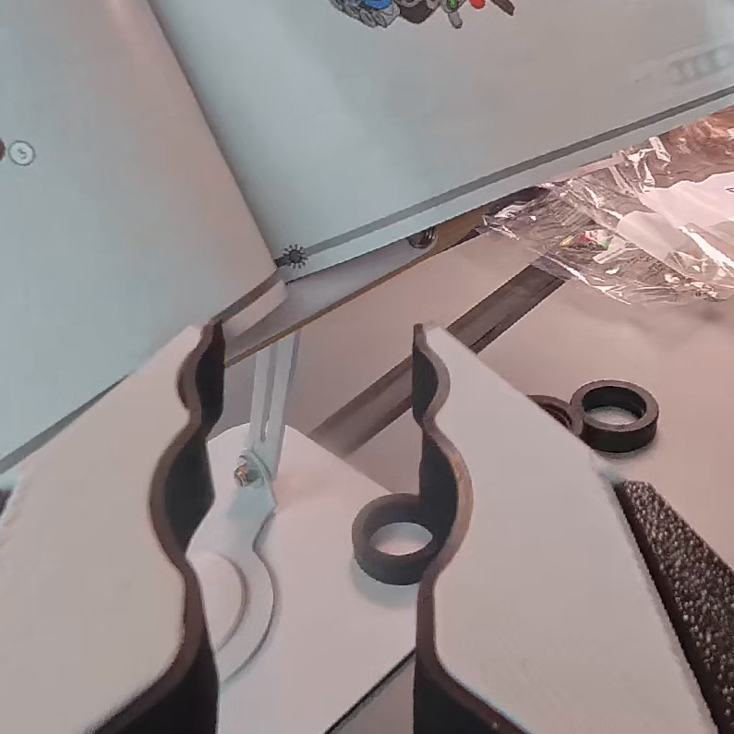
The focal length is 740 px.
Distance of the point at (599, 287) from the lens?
around 0.476 m
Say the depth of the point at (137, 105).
around 0.158 m
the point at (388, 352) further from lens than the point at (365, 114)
yes
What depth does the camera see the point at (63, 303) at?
around 0.143 m
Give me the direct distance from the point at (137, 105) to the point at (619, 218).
around 0.396 m
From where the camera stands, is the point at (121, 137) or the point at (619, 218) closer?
the point at (121, 137)
